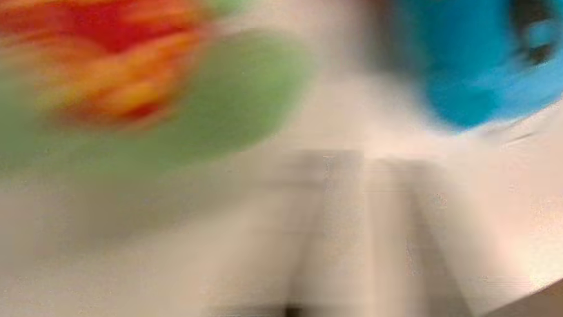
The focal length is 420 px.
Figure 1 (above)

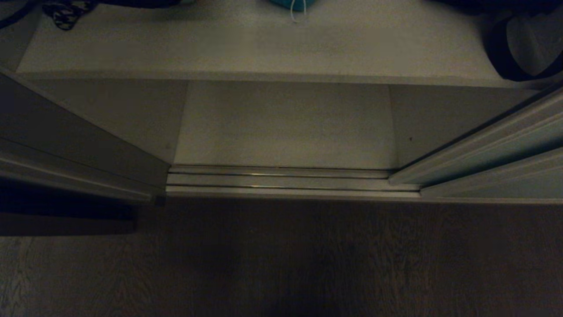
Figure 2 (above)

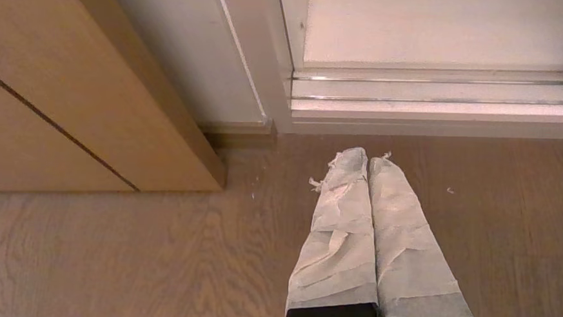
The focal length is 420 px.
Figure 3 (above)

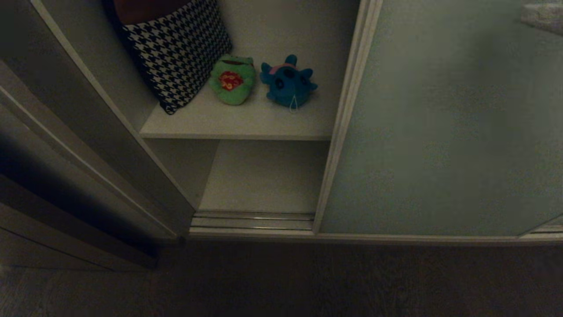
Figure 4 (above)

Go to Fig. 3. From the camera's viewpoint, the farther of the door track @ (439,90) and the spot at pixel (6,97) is the door track @ (439,90).
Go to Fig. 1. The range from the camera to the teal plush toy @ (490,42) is seventeen centimetres.
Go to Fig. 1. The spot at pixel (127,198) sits eighteen centimetres from the camera.
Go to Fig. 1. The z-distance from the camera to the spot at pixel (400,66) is twenty-three centimetres.
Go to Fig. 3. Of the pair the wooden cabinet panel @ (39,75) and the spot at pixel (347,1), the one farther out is the spot at pixel (347,1).
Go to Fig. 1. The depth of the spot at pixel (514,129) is twenty-four centimetres.
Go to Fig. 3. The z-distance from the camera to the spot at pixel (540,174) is seventy-three centimetres.
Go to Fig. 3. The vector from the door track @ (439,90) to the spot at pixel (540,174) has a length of twenty-five centimetres.
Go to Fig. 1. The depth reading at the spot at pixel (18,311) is sixteen centimetres.
